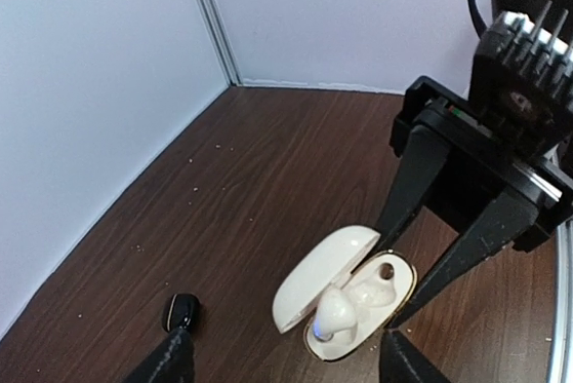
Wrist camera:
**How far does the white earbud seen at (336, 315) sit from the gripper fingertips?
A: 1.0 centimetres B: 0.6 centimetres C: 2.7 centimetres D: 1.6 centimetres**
C: 2.7 centimetres

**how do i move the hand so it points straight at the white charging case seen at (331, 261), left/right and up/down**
right: 1.6 centimetres, then up: 0.7 centimetres

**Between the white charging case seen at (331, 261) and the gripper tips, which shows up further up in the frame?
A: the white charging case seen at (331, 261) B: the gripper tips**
A: the white charging case seen at (331, 261)

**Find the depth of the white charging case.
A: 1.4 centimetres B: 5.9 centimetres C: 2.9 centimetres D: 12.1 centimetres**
D: 12.1 centimetres

